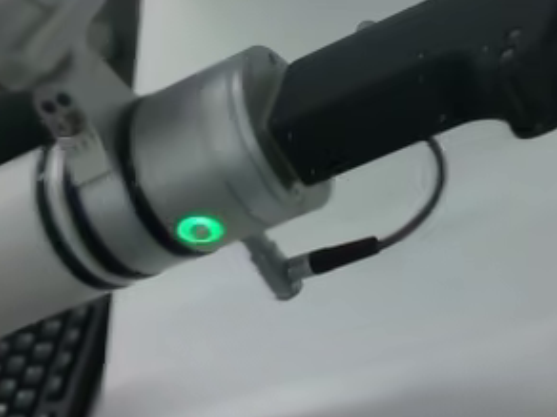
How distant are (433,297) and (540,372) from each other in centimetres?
5.7

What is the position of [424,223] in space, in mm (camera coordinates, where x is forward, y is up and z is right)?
(482, -6, 61)

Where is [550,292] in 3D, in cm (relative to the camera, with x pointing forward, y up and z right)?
(43.5, -3.1, 10.2)

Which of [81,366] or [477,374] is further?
[81,366]

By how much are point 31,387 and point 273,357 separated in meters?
0.354

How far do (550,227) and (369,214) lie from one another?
0.081 metres

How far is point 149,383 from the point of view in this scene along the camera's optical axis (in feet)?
1.611

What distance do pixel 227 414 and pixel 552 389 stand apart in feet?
0.425

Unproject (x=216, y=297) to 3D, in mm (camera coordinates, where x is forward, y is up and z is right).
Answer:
(506, -39, -27)

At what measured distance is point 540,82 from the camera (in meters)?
0.312

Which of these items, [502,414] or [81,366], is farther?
[81,366]

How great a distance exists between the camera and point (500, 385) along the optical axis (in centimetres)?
41.9

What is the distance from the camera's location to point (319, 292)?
0.482 metres

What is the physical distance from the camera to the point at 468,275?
0.456 metres

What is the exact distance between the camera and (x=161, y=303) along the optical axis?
51.7 centimetres

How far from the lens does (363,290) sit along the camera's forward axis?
0.473 metres

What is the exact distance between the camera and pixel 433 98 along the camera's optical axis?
1.052 ft

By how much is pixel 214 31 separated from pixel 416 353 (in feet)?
0.851

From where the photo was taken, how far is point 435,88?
1.047 feet
